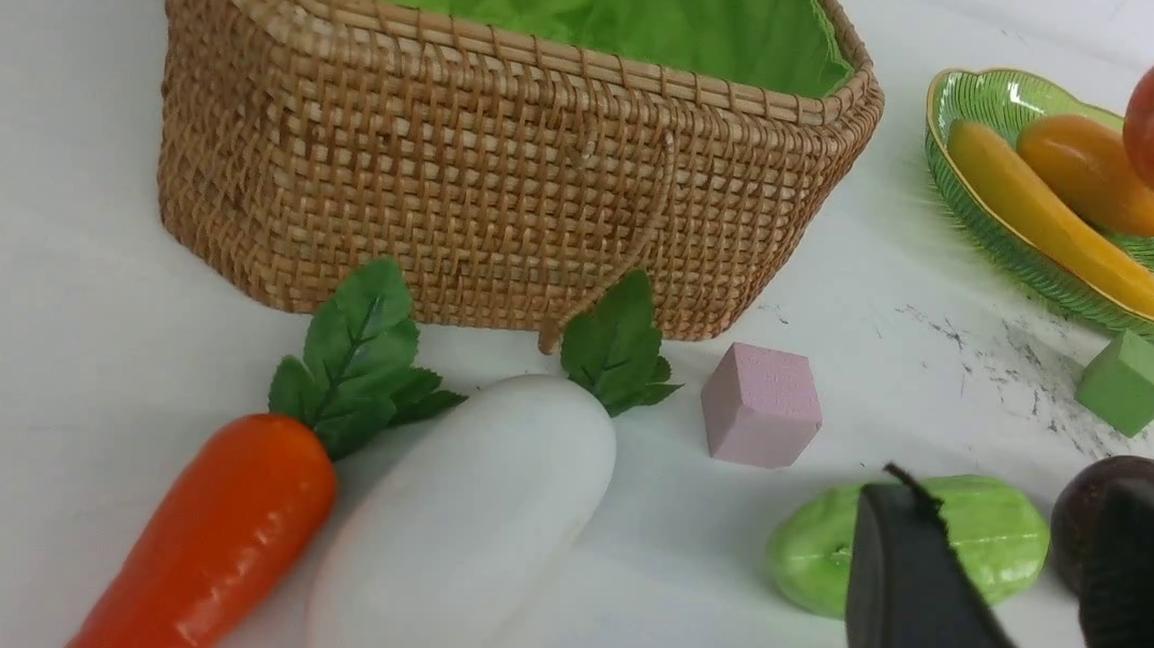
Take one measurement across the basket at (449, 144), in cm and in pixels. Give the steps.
Actual size ≈ 25.9 cm
Edge pixels: (163, 130), (872, 130)
Apparent size = 872 − 163 = 709 px
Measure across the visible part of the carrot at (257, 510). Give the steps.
Actual size ≈ 4.0 cm
Edge pixels: (198, 453), (301, 553)
Apparent size = √((301 − 198)² + (553 − 453)²) = 144 px
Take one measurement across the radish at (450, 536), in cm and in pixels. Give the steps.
Actual size ≈ 5.5 cm
Edge pixels: (382, 479), (526, 599)
Apparent size = √((526 − 382)² + (599 − 479)²) = 187 px
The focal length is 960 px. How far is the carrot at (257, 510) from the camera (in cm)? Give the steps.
Depth = focal length × actual size ÷ apparent size = 960 × 4.0 ÷ 144 = 26.7 cm
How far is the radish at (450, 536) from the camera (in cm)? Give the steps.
Depth = focal length × actual size ÷ apparent size = 960 × 5.5 ÷ 187 = 28.2 cm
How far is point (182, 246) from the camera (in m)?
0.363
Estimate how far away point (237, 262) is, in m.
0.347
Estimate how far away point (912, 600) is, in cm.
8.7
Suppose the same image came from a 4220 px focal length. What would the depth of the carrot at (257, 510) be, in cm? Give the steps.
Depth = focal length × actual size ÷ apparent size = 4220 × 4.0 ÷ 144 = 117.2 cm
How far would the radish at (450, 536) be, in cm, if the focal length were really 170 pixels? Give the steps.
Depth = focal length × actual size ÷ apparent size = 170 × 5.5 ÷ 187 = 5.0 cm
